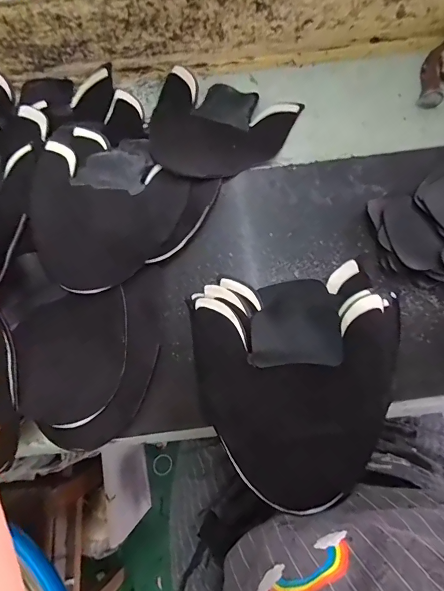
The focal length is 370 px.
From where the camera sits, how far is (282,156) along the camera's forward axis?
51.3cm

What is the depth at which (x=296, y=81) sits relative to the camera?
0.54 m

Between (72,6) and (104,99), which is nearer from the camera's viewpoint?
(72,6)

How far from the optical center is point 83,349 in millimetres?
392

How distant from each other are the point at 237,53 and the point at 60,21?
9.56 inches

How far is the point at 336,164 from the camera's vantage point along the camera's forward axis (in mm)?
465

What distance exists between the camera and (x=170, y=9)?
47.8cm

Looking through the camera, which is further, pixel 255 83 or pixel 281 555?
pixel 255 83

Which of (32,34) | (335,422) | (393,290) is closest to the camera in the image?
(335,422)

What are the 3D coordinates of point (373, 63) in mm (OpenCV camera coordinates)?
(224, -343, 548)

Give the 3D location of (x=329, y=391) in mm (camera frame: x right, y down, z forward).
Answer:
(111, 99, 386)

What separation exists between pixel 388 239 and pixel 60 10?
494 millimetres

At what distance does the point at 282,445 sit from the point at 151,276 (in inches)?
8.92

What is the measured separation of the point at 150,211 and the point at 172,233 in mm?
39

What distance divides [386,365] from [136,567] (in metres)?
1.03

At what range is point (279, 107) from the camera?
52.8 centimetres

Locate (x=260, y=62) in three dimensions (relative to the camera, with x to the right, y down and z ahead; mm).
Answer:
(58, -352, 558)

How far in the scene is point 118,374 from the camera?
389 millimetres

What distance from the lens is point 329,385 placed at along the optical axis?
386mm

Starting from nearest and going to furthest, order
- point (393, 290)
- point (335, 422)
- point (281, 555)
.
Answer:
point (281, 555), point (335, 422), point (393, 290)

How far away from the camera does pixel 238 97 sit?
0.53 m

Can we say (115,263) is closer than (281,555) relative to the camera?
No

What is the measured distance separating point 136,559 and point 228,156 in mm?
1101
